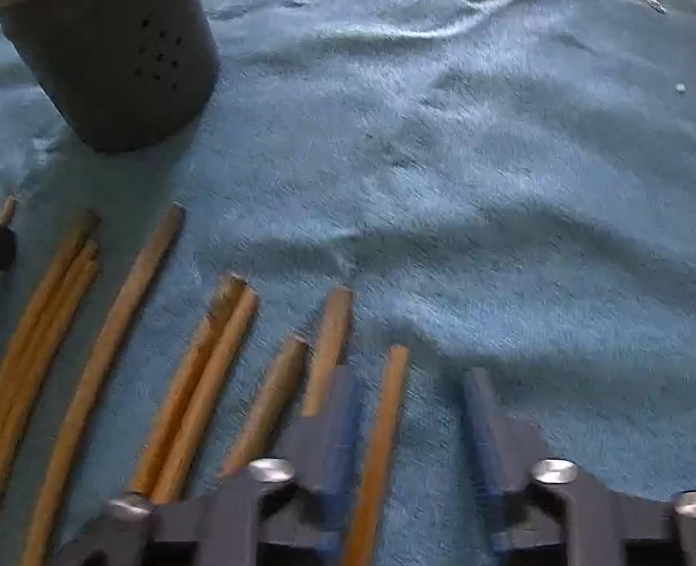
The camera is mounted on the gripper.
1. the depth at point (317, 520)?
7 centimetres
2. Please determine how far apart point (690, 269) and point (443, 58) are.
13 centimetres
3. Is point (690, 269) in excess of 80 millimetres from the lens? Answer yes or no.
yes
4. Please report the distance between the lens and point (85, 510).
12 centimetres
